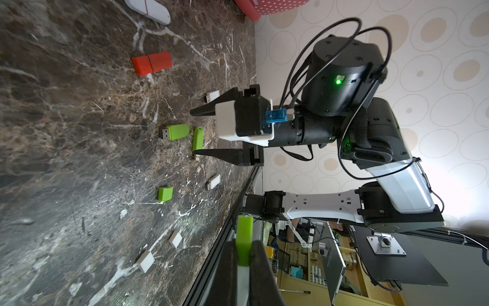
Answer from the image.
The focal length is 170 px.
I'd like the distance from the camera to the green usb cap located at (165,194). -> 23.1 centimeters
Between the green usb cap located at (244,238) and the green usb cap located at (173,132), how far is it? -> 19.1 centimeters
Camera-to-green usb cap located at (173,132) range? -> 23.8 centimeters
